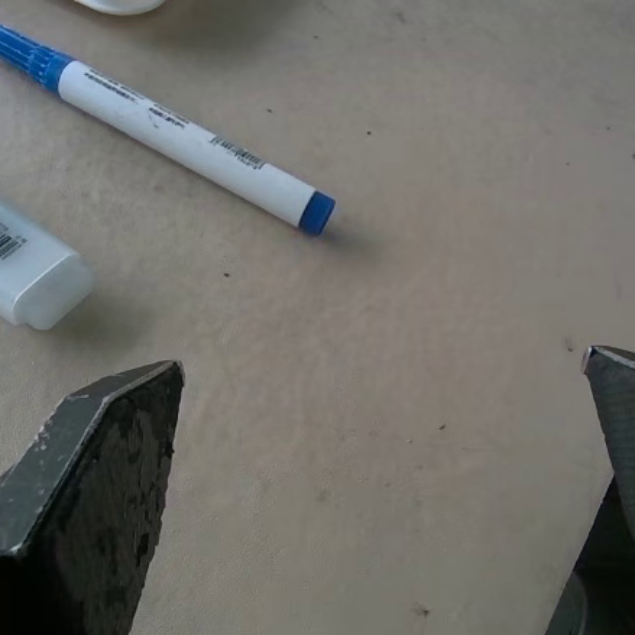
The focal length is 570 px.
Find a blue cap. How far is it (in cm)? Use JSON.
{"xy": [18, 49], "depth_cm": 18.2}
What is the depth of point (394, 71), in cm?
22.9
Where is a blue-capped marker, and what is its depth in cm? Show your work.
Position in the image: (84, 87)
Edge pixels: (143, 142), (162, 106)
Size in the image = √((162 - 143)² + (142 - 106)²) = 41 px
Actual size ≈ 1.3 cm
Distance from the camera = focal length · actual size / size in the image = 570 · 1.3 / 41 = 18.1 cm
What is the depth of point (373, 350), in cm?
17.7
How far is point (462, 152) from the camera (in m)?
0.219
